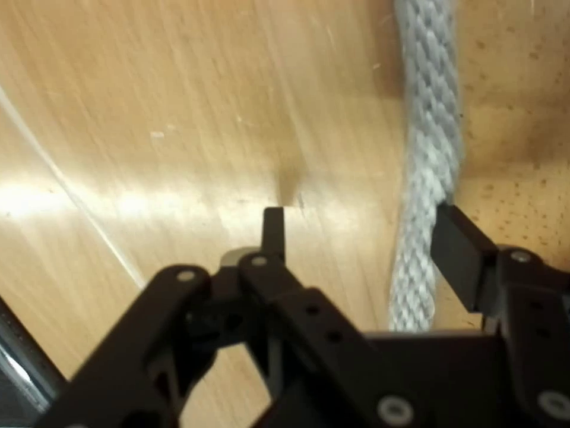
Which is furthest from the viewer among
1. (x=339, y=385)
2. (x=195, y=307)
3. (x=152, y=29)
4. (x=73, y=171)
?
(x=73, y=171)

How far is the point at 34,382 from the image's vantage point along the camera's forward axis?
0.842 feet

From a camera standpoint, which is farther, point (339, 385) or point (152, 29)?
point (152, 29)

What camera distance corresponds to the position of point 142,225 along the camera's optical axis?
0.185 metres

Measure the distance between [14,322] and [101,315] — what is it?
5.2 cm

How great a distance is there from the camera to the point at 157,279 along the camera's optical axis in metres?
0.113

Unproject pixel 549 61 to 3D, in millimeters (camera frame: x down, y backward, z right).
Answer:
(-50, -141, 87)

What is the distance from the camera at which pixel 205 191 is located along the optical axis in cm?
17.4

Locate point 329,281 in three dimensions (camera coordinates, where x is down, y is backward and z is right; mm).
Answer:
(30, -191, 20)

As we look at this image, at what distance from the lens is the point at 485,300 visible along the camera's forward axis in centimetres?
13.1

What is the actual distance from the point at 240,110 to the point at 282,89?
17 millimetres

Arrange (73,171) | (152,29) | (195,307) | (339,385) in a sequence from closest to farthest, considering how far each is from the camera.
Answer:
(339,385)
(195,307)
(152,29)
(73,171)

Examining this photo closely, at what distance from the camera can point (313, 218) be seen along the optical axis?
17.6 cm

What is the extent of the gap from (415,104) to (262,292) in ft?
0.285

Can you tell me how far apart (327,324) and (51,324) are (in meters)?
0.181

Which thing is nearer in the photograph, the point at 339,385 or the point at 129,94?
the point at 339,385

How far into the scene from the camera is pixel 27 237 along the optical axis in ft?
0.632

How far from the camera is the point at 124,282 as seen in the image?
7.89 inches

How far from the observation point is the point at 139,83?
156mm

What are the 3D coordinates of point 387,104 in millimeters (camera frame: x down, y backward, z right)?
(-38, -152, 36)

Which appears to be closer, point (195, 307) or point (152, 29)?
point (195, 307)

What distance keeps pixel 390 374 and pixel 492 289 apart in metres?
0.064

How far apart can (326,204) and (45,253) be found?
12.7 centimetres
